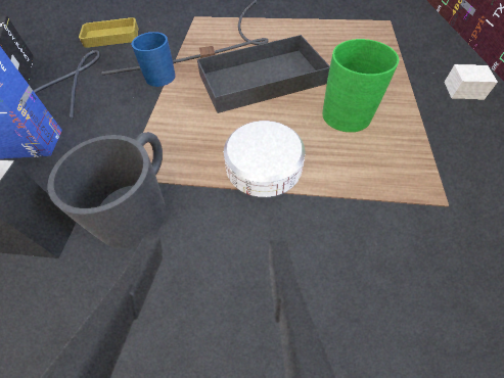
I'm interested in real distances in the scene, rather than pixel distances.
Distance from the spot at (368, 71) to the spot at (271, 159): 17.4cm
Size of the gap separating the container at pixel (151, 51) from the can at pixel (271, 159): 16.3cm
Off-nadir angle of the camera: 34°
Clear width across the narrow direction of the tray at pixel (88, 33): 4.7cm
